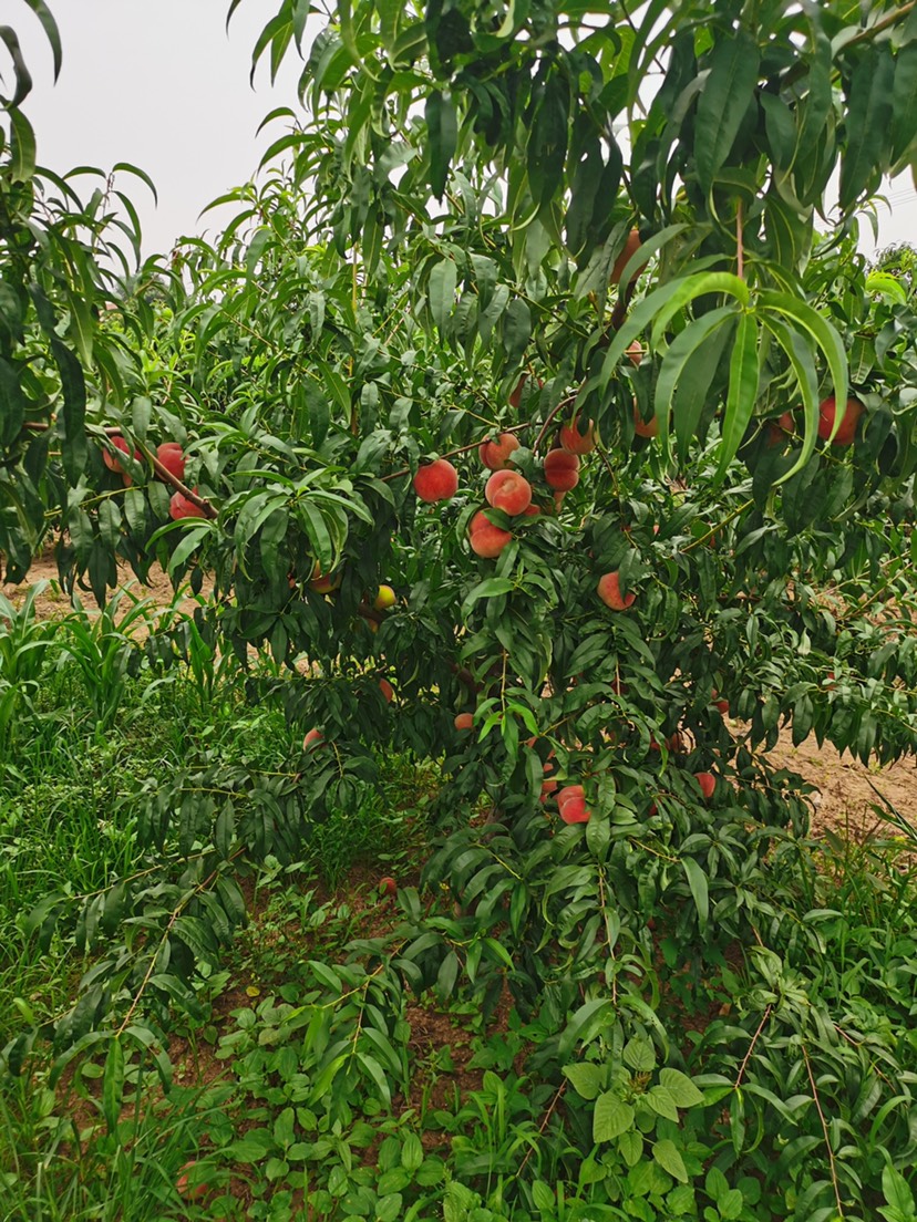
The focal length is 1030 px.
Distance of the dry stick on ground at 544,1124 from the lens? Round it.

1.7 m.

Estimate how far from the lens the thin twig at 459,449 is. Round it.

1.6 m.

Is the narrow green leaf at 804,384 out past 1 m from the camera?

Nope.

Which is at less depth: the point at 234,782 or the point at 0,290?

The point at 0,290.

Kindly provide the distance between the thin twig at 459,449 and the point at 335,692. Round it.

0.4 m.

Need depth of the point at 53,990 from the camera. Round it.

2.1 m.

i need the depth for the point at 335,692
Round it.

1.7 m.

